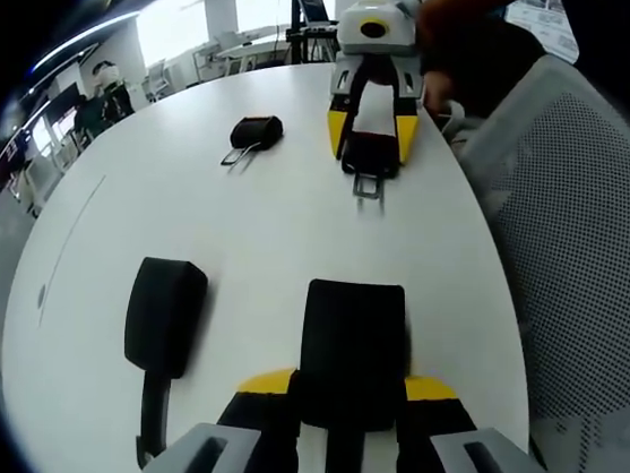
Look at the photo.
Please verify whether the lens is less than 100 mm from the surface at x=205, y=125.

Nope.

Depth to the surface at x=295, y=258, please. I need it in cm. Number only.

16.2

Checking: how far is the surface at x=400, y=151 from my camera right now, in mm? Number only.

204

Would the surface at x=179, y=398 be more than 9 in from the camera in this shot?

Nope.

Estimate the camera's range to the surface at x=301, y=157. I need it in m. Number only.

0.233

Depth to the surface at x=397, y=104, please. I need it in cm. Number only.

20.2

